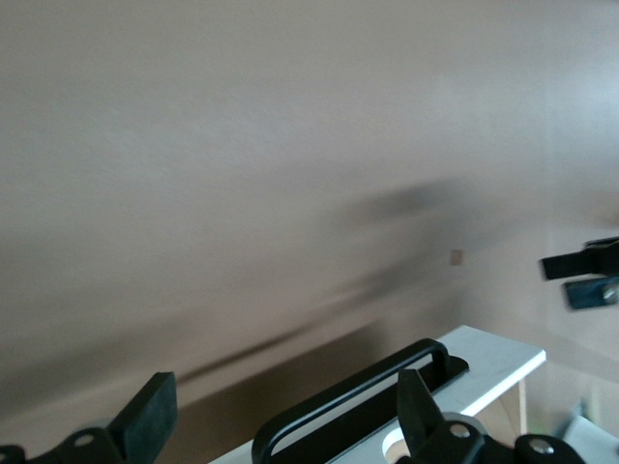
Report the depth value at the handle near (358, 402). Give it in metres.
around 0.300 m

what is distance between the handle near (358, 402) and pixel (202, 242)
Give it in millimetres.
around 193 mm

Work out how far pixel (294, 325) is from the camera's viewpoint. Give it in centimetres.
around 40.7 cm

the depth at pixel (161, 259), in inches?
around 12.7 in

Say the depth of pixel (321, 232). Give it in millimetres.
around 416 mm

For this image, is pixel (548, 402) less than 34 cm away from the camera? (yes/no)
no

